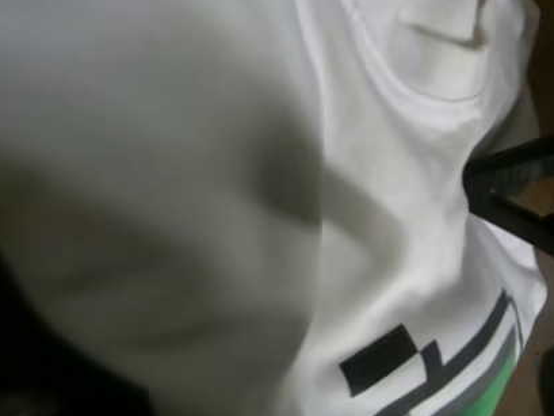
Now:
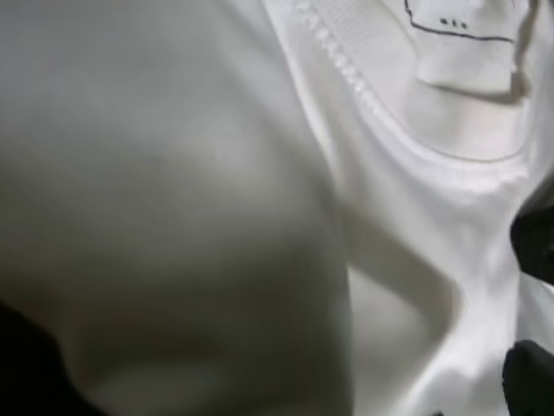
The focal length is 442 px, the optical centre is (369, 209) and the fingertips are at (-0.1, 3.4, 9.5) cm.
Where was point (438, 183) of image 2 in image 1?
[411, 117]
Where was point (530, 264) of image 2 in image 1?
[476, 204]
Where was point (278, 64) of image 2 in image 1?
out of view
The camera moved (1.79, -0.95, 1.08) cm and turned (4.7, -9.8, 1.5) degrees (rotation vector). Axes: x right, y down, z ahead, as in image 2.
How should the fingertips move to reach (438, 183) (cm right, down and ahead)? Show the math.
In image 1: (411, 117)
Lens distortion: small
Without the rotation = (411, 117) rotated by (-4.7, 9.8, -1.5) degrees = (486, 150)
Shift in x = 486 - 438 = 48 px
Pixels from centre = 486 - 369 = 117 px
Depth = (focal length × move right - pixels from centre × move ahead) / shift = (442 × 1.79 - 117 × 1.08) / 48 = (791.18 - 126.36) / 48 = 664.82 / 48 = 13.9 cm
Right of the camera = (x - centre x) × depth / focal length = (438 - 369) × 13.9 / 442 = 2.2 cm
Down from the camera = (y - centre y) × depth / focal length = (183 - 209) × 13.9 / 442 = -0.8 cm
From the fingertips = (right, down, depth) - fingertips = (2.2, -0.8, 13.9) - (-0.1, 3.4, 9.5) = (2.3, -4.2, 4.4) cm
Between the fingers? no
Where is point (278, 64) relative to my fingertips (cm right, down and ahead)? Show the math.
In image 1: out of view, so can't triangulate
Depth ≈ 10.3 cm
Right of the camera = (x - centre x) × depth / focal length = (278 - 369) × 10.3 / 442 = -2.1 cm
Down from the camera = (y - centre y) × depth / focal length = (64 - 209) × 10.3 / 442 = -3.4 cm
From the fingertips = (right, down, depth) - fingertips = (-2.1, -3.4, 10.3) - (-0.1, 3.4, 9.5) = (-2.0, -6.8, 0.8) cm
Between the fingers? no
